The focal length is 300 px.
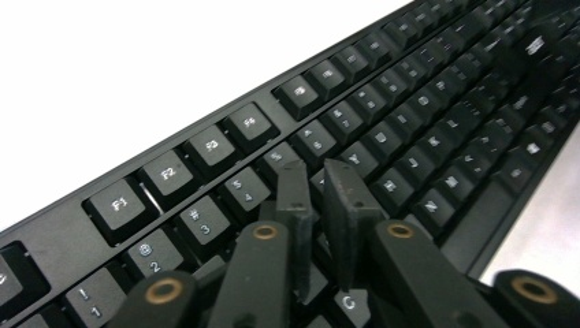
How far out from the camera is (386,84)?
0.151 meters

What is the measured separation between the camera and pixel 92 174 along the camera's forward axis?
4.79 inches

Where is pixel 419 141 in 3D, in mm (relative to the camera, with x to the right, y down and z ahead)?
(63, -11, 144)

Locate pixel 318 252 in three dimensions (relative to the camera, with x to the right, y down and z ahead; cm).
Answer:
(0.9, 2.9, 9.6)

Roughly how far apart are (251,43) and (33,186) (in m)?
0.124

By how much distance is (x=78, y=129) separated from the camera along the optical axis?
0.128 metres

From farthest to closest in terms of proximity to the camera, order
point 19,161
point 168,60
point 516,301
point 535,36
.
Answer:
1. point 535,36
2. point 168,60
3. point 19,161
4. point 516,301

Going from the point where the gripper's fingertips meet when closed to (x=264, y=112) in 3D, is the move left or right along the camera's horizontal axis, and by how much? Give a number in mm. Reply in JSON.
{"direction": "left", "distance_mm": 21}

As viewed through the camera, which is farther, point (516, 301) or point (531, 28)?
point (531, 28)

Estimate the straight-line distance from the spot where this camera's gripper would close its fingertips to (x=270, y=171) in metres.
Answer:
0.018

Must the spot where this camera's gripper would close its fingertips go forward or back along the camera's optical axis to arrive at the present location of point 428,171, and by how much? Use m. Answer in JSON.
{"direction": "forward", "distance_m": 0.023}

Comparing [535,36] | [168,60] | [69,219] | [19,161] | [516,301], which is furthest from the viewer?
[535,36]

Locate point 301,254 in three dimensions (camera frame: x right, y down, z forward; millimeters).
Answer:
(3, 23, 77)

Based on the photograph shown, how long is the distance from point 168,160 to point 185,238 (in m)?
0.029

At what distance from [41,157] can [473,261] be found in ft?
0.615

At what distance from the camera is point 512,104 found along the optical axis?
0.172m

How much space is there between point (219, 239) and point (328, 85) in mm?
85

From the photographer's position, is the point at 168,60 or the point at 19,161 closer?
the point at 19,161

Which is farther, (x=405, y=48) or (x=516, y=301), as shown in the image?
(x=405, y=48)

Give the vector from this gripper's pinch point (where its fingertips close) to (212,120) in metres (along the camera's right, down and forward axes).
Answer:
(-0.041, -0.025, 0.007)

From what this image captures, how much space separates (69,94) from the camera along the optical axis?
0.133 meters

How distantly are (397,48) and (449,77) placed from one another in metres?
0.033

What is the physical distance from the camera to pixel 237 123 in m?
0.121

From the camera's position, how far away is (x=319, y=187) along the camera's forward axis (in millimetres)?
101

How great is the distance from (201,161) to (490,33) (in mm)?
203

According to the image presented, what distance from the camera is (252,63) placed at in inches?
6.50

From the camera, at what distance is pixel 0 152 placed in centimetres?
11.7
